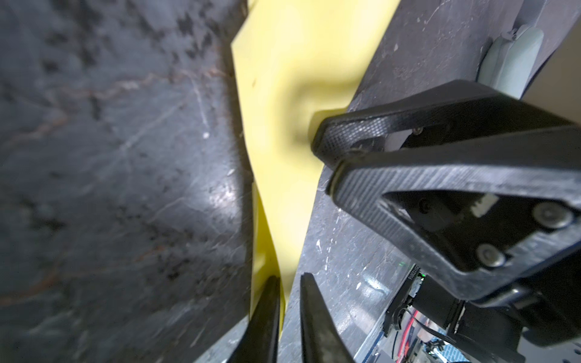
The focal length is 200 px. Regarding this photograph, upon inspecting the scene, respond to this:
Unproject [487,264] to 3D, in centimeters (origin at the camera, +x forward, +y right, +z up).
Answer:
(7.1, 7.0, -3.1)

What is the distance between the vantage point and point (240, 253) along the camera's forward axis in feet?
0.252

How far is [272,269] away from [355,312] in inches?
6.67

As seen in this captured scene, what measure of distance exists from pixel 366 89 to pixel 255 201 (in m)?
0.075

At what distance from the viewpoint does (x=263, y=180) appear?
0.239 feet

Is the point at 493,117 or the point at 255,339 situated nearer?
the point at 255,339

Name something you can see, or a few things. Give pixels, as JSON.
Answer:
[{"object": "paper", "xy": [283, 79]}]

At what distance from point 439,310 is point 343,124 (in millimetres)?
417

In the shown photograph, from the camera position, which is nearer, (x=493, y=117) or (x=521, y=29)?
(x=493, y=117)

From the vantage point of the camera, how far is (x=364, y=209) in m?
0.066

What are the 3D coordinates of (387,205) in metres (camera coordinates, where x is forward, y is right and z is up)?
(0.068, 0.032, -0.011)

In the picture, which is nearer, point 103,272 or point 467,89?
point 103,272

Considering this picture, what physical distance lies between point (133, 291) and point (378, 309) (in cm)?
31.5

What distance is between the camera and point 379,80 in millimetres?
106

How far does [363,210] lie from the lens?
2.61 inches

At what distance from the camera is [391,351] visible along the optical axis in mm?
401

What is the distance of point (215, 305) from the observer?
0.076m

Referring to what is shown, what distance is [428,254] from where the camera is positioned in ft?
0.243
